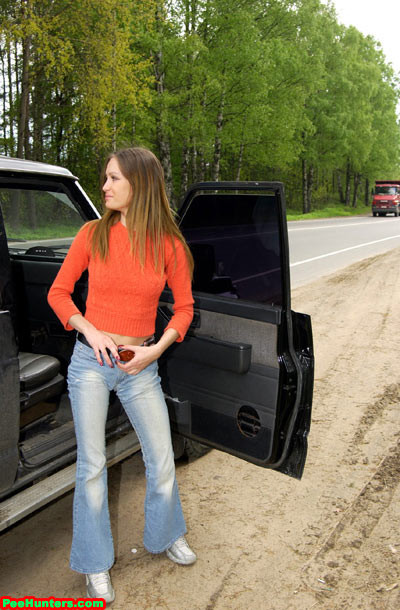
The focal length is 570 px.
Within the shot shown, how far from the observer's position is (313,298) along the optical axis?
362 inches

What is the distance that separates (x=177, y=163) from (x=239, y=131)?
8.72m

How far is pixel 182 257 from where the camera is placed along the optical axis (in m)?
2.48

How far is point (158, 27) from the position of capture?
73.8ft

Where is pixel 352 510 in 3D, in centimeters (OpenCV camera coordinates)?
(85, 115, 320)

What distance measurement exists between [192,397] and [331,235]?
18861 millimetres

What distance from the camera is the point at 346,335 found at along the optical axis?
6965mm

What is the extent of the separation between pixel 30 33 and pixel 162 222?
1593cm

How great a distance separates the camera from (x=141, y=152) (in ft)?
7.59

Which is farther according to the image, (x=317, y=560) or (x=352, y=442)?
(x=352, y=442)

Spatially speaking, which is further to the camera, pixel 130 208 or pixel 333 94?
pixel 333 94

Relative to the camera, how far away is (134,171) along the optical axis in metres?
2.28

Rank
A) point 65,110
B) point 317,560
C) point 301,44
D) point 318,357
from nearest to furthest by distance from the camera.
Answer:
1. point 317,560
2. point 318,357
3. point 65,110
4. point 301,44

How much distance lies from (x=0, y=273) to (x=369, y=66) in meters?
49.3

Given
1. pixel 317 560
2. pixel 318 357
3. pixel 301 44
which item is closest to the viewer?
pixel 317 560

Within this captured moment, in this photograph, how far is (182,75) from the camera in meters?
24.5

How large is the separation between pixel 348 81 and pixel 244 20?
18.4m

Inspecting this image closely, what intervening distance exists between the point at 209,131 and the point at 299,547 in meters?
26.0

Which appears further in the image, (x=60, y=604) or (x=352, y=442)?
(x=352, y=442)

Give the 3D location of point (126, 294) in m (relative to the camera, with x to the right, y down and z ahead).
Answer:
(-0.30, -0.04, 2.31)

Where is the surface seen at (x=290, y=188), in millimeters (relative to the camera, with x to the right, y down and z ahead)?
(7720, -9938, 48719)

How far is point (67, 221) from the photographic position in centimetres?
394

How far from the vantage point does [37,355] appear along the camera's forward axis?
330cm
